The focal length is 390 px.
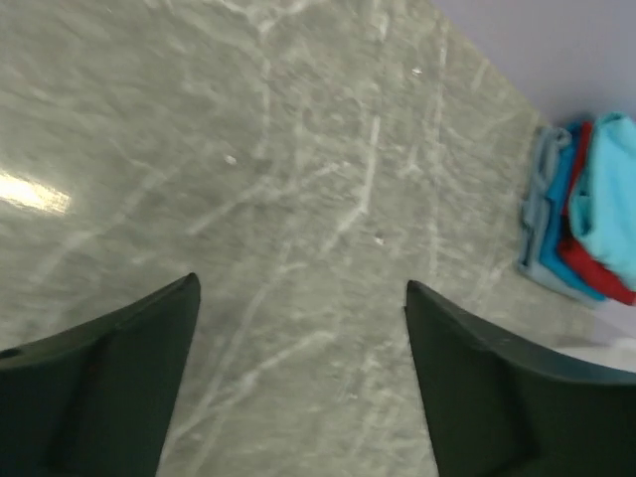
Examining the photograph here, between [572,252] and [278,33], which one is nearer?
[278,33]

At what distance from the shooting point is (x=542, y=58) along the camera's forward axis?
49.3 cm

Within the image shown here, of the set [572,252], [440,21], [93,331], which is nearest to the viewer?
[93,331]

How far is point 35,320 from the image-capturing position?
234 mm

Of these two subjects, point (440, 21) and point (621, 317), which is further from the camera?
point (621, 317)

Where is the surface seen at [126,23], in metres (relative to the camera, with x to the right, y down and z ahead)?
(-0.129, -0.148, 0.261)

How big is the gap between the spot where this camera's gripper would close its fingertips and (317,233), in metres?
0.209

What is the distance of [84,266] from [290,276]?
157mm

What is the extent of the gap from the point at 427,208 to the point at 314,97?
185 millimetres

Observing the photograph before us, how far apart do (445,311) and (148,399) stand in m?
0.086

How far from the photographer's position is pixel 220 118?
0.987ft

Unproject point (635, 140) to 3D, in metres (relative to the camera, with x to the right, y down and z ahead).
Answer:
(0.449, -0.141, 0.542)

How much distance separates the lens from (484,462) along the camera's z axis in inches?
3.17

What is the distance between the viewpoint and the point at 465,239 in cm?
49.2

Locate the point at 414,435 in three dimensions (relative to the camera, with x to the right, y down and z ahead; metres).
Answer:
(0.113, 0.223, 0.442)

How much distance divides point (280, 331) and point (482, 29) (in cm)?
43.2

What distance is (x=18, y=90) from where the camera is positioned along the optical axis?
0.228 m

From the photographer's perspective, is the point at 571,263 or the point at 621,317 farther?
the point at 621,317

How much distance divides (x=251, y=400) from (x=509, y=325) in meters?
0.410

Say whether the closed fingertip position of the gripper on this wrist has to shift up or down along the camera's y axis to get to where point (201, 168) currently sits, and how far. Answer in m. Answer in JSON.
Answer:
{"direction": "up", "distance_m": 0.072}

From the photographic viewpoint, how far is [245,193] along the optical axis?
1.031 ft

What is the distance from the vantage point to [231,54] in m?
0.305

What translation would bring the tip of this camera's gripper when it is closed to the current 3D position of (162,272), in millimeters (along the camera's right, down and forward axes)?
(-104, 5, 128)

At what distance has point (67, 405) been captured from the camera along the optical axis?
0.072 m

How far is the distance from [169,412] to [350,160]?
11.78 inches

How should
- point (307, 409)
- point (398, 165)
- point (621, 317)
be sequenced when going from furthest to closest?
point (621, 317), point (398, 165), point (307, 409)

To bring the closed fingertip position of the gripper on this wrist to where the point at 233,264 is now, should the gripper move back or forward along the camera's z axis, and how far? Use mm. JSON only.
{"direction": "forward", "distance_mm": 160}
